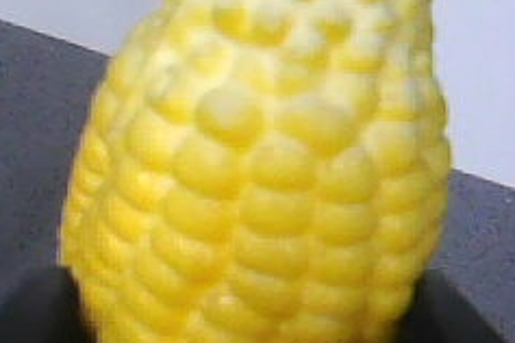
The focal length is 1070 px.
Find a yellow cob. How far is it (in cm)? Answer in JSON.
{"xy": [255, 209], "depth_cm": 9.6}
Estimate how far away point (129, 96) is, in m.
0.10
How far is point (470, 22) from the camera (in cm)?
61.7
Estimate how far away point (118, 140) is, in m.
0.10
